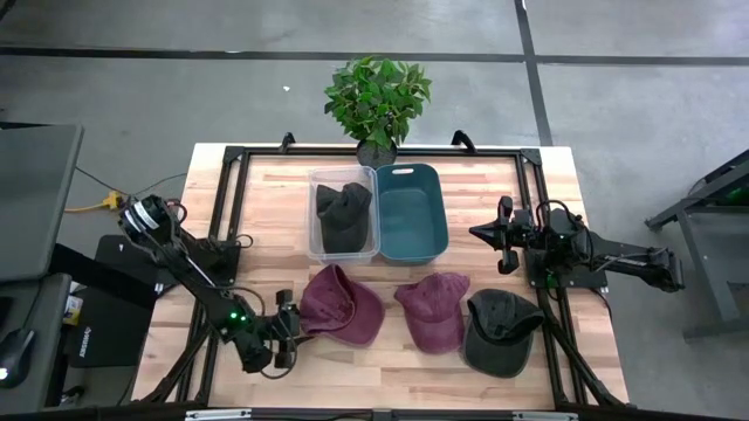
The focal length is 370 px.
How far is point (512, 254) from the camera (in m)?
0.831
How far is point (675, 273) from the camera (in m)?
0.869
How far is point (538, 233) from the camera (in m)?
0.862
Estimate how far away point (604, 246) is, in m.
0.854
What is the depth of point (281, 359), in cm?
84.8
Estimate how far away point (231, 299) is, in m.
0.764
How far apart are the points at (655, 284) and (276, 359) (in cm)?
92.0
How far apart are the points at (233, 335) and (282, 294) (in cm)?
15.5
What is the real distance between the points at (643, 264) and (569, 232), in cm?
22.5
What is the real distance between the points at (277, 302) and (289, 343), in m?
0.102
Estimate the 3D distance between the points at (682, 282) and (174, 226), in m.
1.101
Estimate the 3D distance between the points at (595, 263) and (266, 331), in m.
0.795
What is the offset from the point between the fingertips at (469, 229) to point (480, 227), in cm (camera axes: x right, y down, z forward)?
2.3, -0.6, -0.7
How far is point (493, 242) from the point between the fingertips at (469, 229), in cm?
6.4
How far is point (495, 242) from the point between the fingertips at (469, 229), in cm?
6.7
